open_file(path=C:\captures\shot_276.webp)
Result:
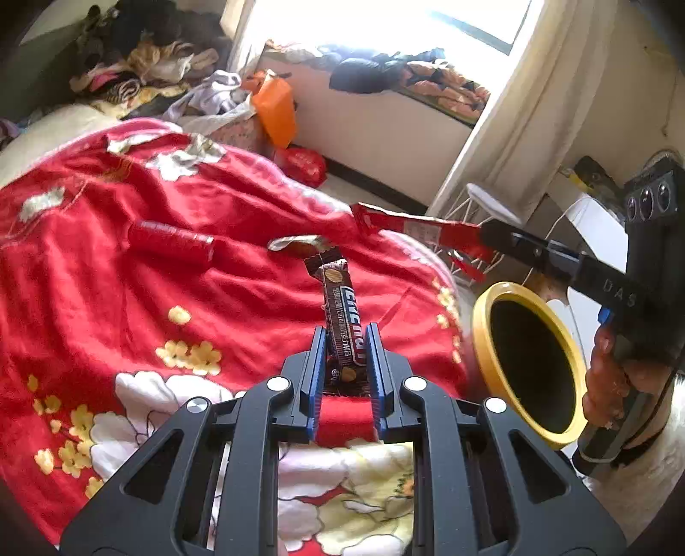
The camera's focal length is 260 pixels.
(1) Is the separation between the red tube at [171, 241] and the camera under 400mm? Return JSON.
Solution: {"estimate": true}
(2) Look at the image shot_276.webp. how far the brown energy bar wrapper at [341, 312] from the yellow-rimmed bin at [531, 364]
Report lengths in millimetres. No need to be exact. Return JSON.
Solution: {"estimate_mm": 449}
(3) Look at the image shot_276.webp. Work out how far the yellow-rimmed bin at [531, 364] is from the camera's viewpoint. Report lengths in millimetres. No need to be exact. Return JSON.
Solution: {"estimate_mm": 368}
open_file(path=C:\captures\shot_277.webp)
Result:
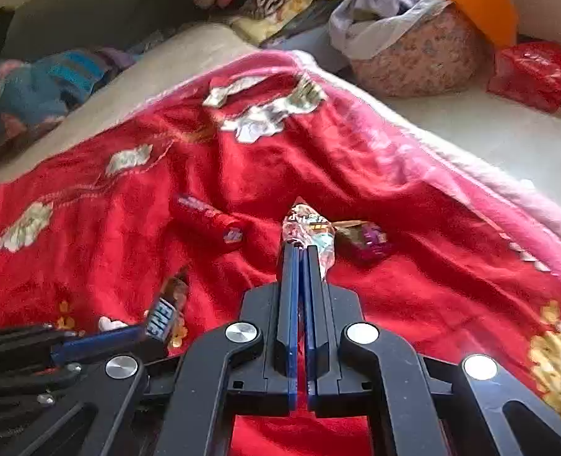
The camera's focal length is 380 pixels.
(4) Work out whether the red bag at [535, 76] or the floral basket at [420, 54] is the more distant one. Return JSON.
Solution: {"estimate": "floral basket"}
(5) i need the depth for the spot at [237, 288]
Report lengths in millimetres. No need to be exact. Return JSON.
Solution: {"estimate_mm": 317}
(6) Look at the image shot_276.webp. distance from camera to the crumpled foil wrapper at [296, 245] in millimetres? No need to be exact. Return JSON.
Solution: {"estimate_mm": 278}
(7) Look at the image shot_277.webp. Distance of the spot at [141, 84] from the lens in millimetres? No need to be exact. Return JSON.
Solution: {"estimate_mm": 1158}
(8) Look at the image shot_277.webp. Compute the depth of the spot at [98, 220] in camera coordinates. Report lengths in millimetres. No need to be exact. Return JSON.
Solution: {"estimate_mm": 466}
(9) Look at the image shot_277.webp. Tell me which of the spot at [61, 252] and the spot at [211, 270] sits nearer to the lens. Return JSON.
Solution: {"estimate": "spot at [211, 270]"}
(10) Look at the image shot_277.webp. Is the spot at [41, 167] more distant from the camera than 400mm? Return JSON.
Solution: {"estimate": true}
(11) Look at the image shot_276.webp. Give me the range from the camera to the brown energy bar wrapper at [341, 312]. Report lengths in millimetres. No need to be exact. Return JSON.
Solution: {"estimate_mm": 121}
